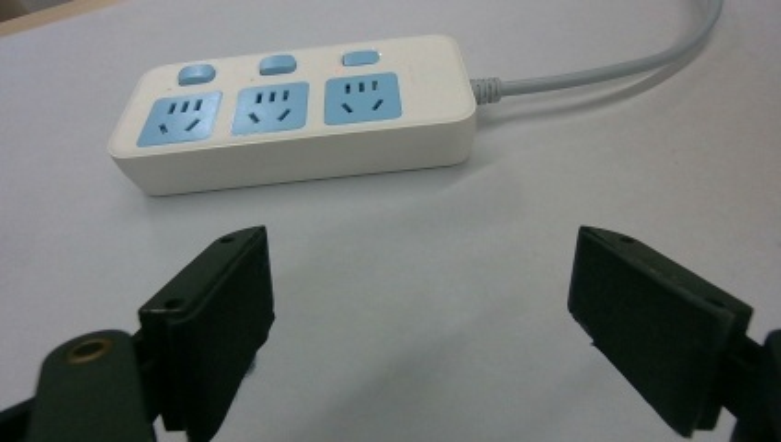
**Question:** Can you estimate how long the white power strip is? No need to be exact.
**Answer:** 16 centimeters

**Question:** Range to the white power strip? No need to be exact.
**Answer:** 18 centimeters

